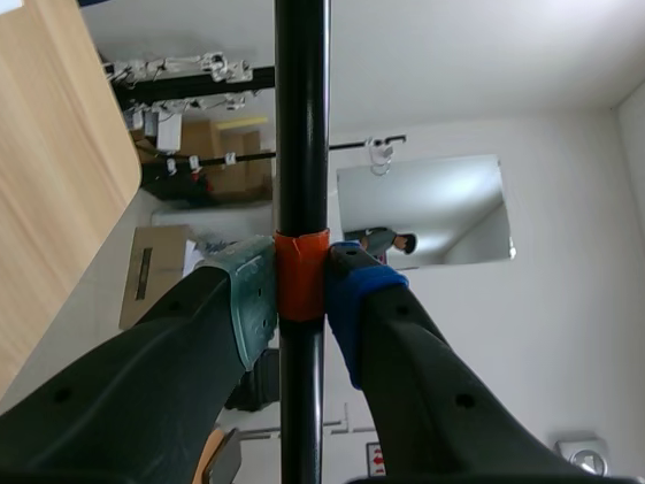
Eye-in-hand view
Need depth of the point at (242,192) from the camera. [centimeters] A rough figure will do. 237 cm, roughly.
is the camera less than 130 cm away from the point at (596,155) No.
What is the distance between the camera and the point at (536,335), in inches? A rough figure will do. 93 in or so.
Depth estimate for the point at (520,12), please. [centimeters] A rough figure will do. 165 cm from the camera.
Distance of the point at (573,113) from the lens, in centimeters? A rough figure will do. 246 cm from the camera.
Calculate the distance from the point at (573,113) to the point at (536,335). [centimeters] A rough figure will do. My estimate is 126 cm.
